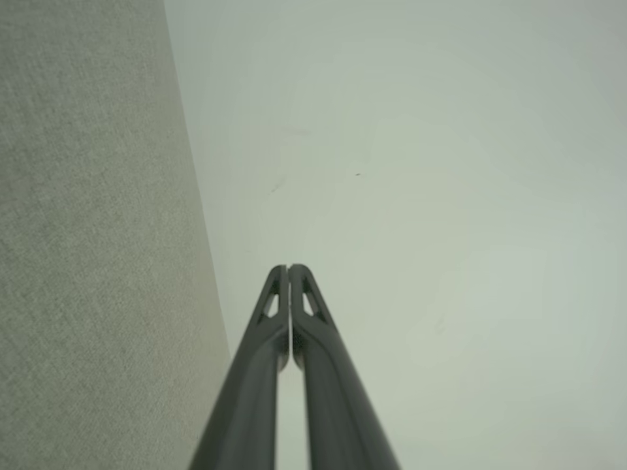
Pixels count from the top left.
Distance from camera: which is greater, the spot at x=241, y=55 or the spot at x=89, y=427?
Answer: Of the spot at x=241, y=55 and the spot at x=89, y=427, the more distant from the viewpoint is the spot at x=241, y=55.
Find the real distance, not the image one, between the spot at x=241, y=55 and the spot at x=89, y=427.
Answer: Between the spot at x=241, y=55 and the spot at x=89, y=427, the distance is 55.7 centimeters.
Can you tell how far the spot at x=462, y=220 is from the camera?
Answer: The spot at x=462, y=220 appears at a camera distance of 60.7 centimeters.
